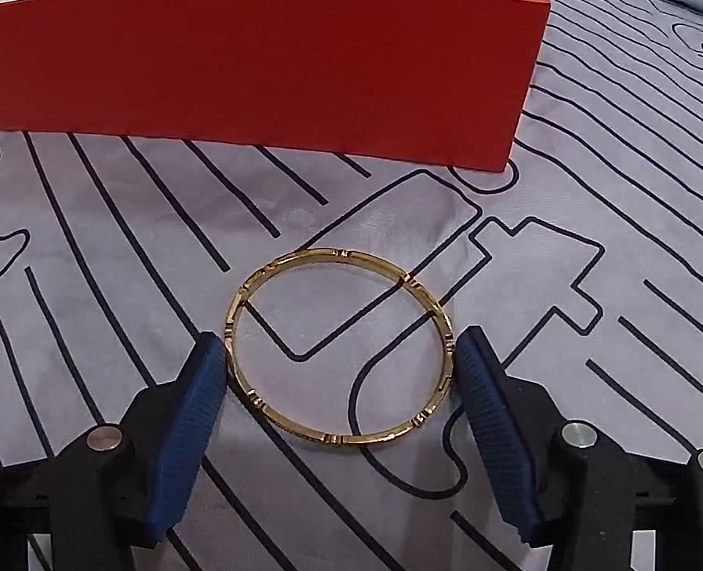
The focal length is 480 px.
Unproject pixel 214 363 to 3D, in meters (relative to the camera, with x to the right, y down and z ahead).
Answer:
(-0.032, 0.019, 0.112)

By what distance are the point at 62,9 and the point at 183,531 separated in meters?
0.160

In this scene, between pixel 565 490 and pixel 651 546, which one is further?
pixel 651 546

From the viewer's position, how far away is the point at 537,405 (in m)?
0.090

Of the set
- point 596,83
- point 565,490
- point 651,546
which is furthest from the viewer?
point 596,83

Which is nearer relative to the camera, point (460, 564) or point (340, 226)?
point (460, 564)

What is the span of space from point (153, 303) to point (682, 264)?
0.172 m

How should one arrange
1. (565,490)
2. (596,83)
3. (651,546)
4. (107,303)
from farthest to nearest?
(596,83), (107,303), (651,546), (565,490)

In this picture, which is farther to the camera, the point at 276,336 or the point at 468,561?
the point at 276,336

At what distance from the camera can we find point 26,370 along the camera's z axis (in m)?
0.122

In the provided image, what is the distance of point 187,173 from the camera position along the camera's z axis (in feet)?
0.526

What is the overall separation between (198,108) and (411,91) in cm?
7.4

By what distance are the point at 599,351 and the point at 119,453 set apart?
122mm

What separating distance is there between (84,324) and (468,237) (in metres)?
0.120

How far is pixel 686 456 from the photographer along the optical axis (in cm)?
10.8

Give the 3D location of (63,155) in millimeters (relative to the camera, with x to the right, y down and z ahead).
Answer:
(-116, -49, 166)

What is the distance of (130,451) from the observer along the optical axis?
7.6 centimetres

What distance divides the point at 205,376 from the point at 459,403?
0.063m

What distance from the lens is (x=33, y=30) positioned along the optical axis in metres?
0.127

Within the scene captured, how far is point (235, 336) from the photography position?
13.1 centimetres

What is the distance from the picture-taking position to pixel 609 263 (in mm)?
141

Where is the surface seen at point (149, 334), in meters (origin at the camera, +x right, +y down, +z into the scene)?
(-0.057, 0.015, 0.130)

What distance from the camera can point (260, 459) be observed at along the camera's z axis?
115 mm
